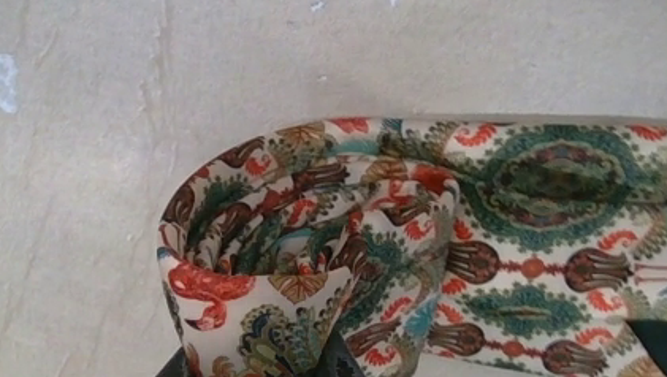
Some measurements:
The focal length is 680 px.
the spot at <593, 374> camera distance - 19.7 cm
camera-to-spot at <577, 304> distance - 18.3 cm
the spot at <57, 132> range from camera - 20.2 cm
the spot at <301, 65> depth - 18.6 cm
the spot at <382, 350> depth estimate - 17.1 cm
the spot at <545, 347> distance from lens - 19.3 cm
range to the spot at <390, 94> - 18.6 cm
